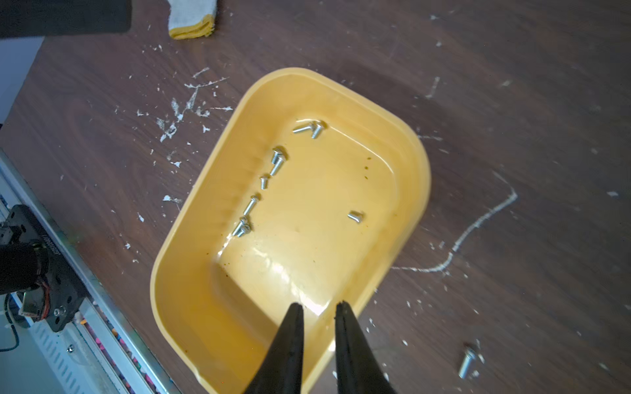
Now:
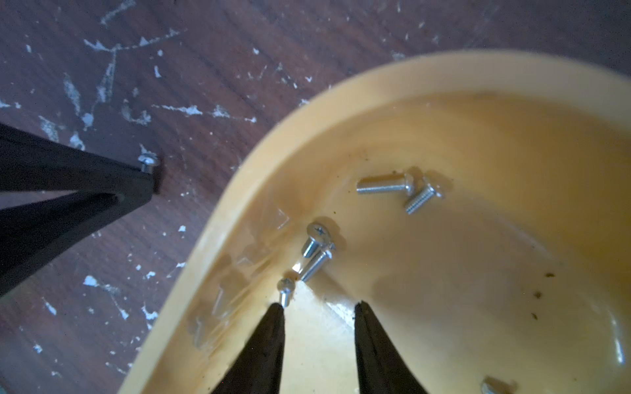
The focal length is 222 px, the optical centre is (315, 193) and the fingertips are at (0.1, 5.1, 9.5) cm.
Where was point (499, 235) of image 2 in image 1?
[348, 144]
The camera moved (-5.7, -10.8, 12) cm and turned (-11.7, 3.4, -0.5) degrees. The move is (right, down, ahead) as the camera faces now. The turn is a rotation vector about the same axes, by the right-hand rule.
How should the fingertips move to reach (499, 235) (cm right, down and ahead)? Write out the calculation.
Match in image 1: (348, 144)
Lens distortion: small
Without the rotation = (348, 144) rotated by (11.7, -3.4, 0.5) degrees = (337, 94)
Parallax in x = 337 - 499 = -162 px
Pixels from centre = 337 - 315 = 22 px
Depth = (focal length × move right - pixels from centre × move ahead) / parallax = (222 × (-5.7) - 22 × 12) / (-162) = (-1265.4 - 264) / (-162) = -1529.4 / (-162) = 9.4 cm
Right of the camera = (x - centre x) × depth / focal length = (499 - 315) × 9.4 / 222 = 7.8 cm
Down from the camera = (y - centre y) × depth / focal length = (235 - 193) × 9.4 / 222 = 1.8 cm
From the fingertips = (right, down, depth) - fingertips = (7.8, 1.8, 9.4) - (0.1, 5.1, 9.5) = (7.7, -3.3, -0.1) cm
Between the fingers? no
